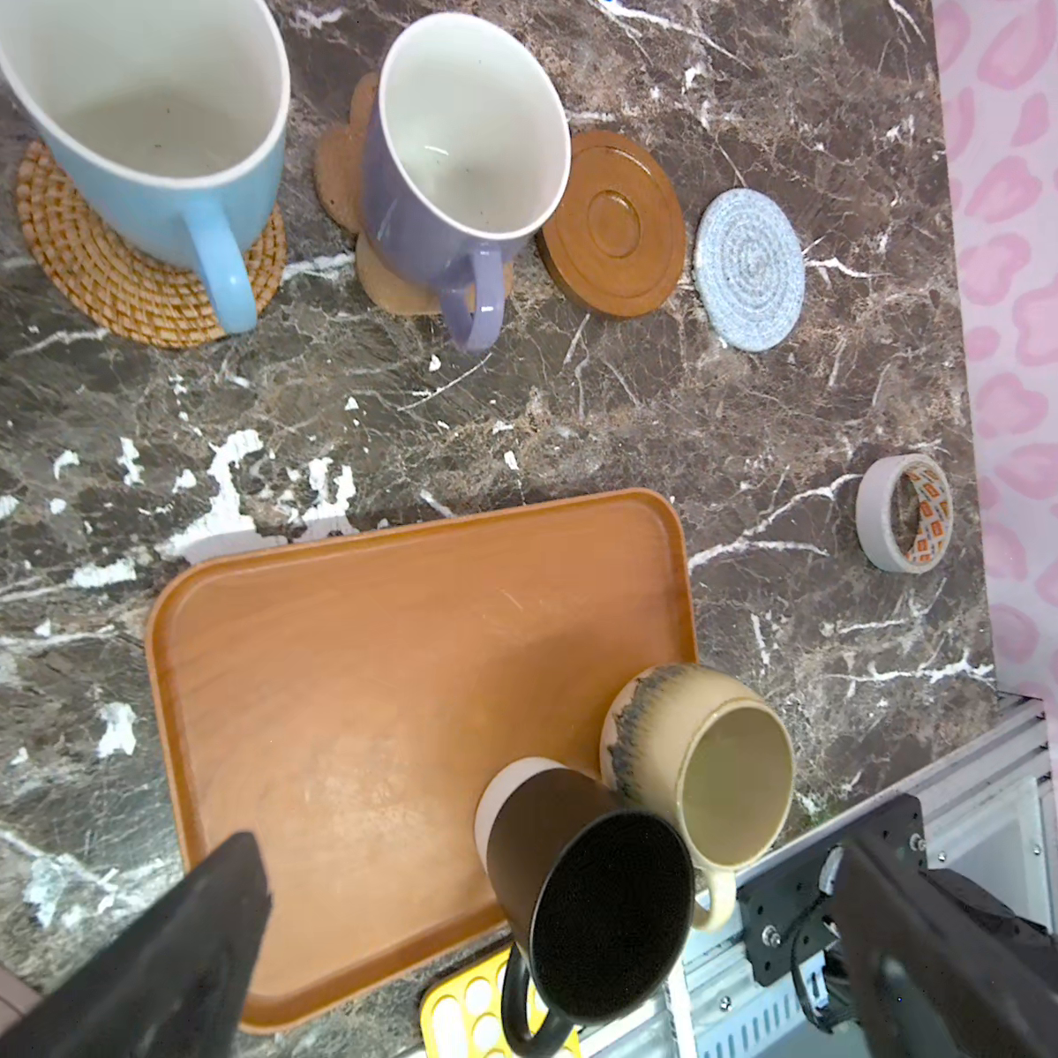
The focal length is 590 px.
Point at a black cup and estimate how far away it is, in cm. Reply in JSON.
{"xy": [540, 818], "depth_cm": 28.7}
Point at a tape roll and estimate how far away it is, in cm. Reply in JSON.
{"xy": [911, 468], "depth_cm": 50.6}
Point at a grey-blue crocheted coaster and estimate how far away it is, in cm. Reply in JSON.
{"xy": [752, 277], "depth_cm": 43.4}
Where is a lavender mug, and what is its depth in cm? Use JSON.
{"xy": [469, 145], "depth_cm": 31.8}
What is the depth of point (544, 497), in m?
0.370
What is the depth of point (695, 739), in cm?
30.2
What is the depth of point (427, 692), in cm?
33.4
